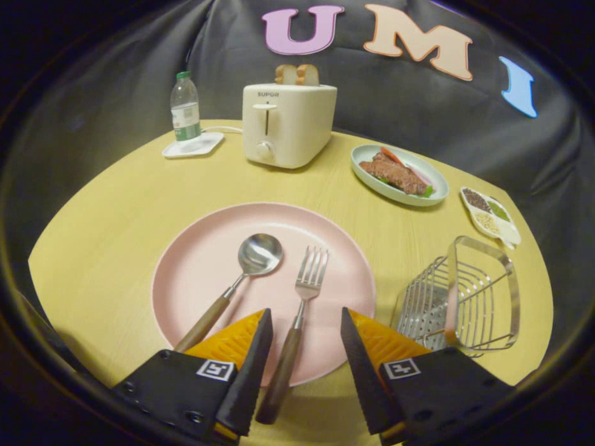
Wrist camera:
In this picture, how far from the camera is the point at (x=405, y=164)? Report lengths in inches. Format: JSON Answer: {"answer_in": 16.1}
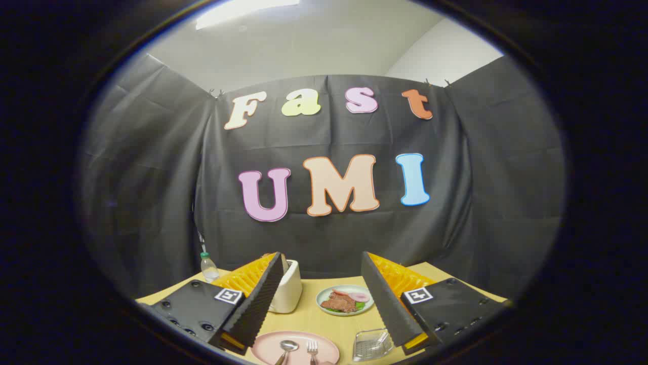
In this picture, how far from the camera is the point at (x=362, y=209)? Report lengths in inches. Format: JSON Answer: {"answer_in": 28.5}
